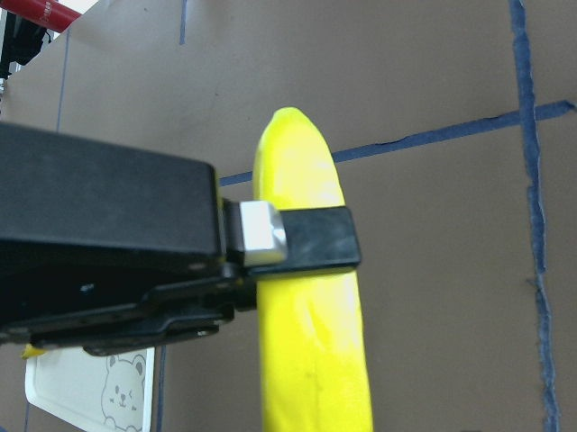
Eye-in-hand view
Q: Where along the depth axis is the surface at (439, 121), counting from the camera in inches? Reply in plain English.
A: Close to 12 inches.
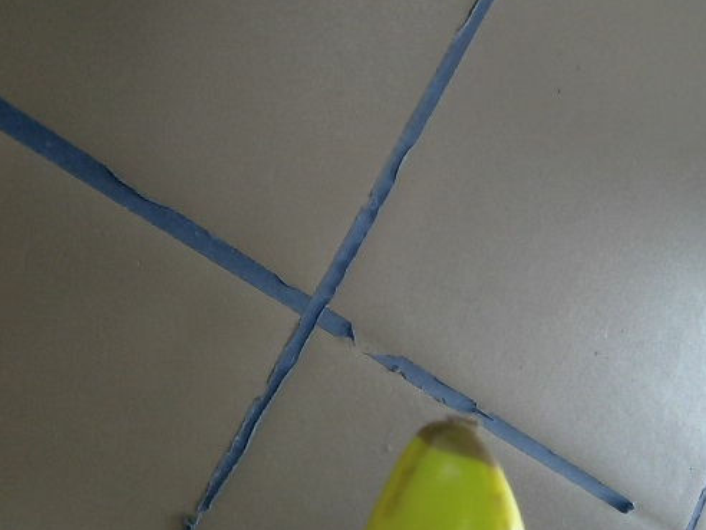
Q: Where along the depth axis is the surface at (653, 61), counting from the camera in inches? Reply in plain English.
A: Close to 17 inches.
